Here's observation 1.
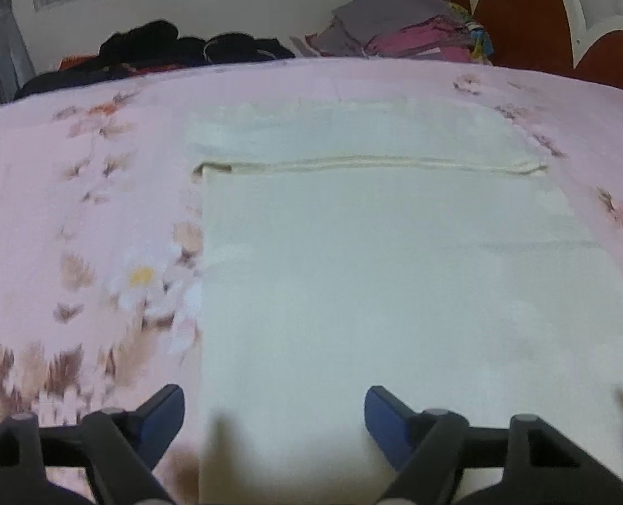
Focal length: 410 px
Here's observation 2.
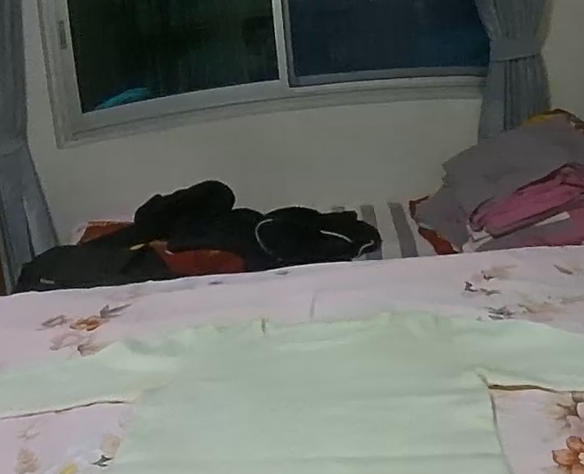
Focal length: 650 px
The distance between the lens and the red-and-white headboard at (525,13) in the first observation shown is 129 cm.
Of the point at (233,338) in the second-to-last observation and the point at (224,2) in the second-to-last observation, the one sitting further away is the point at (224,2) in the second-to-last observation.
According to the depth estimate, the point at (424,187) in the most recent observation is 247 cm from the camera.
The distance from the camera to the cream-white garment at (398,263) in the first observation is 30 cm.
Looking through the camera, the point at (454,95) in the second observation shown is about 239 cm away.
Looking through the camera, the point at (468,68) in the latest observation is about 239 cm away.
